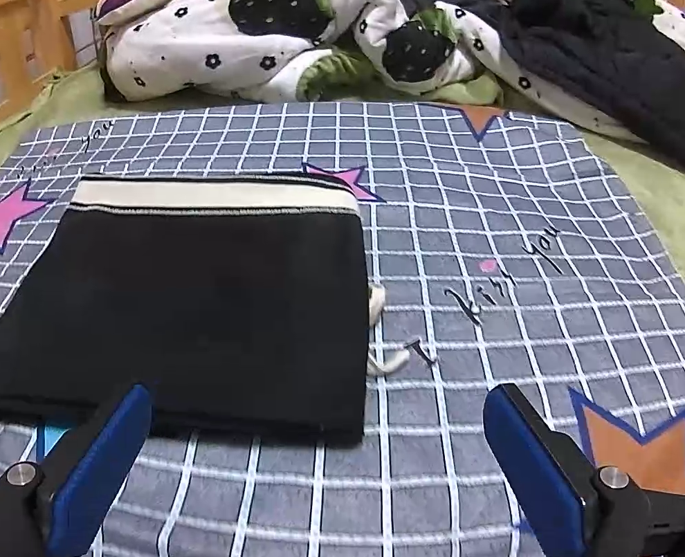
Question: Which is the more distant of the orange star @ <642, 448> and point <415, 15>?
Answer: Point <415, 15>

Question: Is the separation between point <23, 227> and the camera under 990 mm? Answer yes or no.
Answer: Yes

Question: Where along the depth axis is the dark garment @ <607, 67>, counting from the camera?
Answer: 627 mm

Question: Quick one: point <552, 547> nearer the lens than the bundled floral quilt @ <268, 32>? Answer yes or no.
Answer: Yes

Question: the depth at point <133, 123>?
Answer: 623 mm

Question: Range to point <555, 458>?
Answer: 77 mm

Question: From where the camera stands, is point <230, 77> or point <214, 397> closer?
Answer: Point <214, 397>

